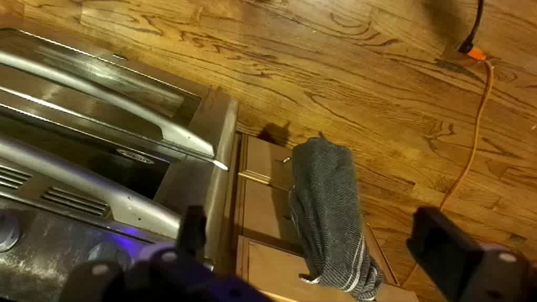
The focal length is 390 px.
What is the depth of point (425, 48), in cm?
116.5
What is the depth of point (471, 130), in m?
1.270
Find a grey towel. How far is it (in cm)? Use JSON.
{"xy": [344, 269], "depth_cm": 58.1}
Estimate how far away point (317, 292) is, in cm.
57.0
